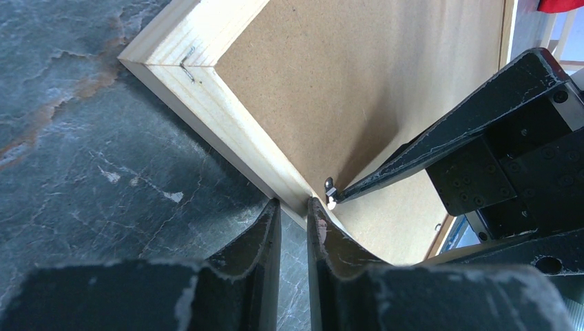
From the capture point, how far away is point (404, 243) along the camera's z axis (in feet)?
1.036

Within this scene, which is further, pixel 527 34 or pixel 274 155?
pixel 527 34

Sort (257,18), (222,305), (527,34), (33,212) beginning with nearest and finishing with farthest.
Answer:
(222,305) < (33,212) < (257,18) < (527,34)

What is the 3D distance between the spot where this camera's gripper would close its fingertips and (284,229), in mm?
31

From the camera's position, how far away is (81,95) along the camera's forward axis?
0.084 m

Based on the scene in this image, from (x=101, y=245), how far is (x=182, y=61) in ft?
0.225

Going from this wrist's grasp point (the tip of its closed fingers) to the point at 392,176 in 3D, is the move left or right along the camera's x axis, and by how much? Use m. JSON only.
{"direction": "right", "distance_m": 0.056}

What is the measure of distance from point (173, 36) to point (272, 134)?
58mm

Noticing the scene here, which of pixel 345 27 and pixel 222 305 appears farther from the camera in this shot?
pixel 345 27

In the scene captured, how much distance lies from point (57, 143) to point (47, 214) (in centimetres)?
2.2

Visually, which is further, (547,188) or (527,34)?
(527,34)

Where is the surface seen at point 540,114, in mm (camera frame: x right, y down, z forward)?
(122, -26, 147)

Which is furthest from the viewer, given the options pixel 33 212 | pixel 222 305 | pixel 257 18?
pixel 257 18

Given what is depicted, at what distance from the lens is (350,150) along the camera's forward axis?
0.181m

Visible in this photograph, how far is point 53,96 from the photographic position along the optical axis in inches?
3.13

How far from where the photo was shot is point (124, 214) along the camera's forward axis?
0.103 m

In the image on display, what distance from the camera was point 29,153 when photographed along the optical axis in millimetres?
80

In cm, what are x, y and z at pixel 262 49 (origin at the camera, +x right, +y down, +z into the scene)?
(-1.3, -4.4, 11.2)

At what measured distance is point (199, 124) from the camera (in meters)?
0.099

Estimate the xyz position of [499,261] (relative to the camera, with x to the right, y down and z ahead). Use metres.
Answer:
(0.098, 0.045, 0.142)

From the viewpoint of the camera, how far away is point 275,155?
0.121 m

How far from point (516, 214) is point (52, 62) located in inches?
8.88

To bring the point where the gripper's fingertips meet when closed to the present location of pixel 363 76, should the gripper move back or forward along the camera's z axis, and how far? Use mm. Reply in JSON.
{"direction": "forward", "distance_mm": 20}

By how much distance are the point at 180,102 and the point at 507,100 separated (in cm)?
14.7

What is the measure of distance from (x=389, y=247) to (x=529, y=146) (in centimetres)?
15.8

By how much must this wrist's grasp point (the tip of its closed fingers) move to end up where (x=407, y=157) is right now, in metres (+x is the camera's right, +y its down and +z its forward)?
(0.062, -0.023, 0.013)

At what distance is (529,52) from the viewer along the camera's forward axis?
0.438ft
